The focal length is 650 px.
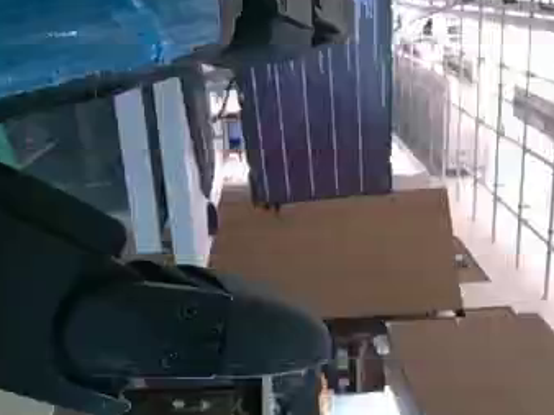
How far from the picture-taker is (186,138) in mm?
1398

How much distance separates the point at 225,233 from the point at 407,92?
2.233m

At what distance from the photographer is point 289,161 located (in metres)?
1.594

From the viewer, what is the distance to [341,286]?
3.619 m

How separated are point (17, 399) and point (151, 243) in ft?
3.283

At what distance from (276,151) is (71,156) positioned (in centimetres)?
51.7

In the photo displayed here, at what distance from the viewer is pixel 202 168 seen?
5.150ft

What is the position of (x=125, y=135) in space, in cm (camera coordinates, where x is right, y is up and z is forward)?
(-32.3, 15.4, 135.4)

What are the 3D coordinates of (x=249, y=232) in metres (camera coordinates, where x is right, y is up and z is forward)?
(-0.157, -0.140, 3.678)

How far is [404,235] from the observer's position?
3.797 metres

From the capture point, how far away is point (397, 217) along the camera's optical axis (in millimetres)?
3831

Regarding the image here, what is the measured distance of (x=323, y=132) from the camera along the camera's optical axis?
156.9cm

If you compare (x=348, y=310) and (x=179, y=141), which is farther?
(x=348, y=310)

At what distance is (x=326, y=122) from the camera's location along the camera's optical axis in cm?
155.9

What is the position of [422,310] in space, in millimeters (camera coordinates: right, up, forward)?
(807, -577, 3645)

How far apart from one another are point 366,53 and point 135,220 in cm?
65.0

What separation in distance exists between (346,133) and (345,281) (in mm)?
2153

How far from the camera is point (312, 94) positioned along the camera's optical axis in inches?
60.10

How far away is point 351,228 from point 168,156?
2476mm
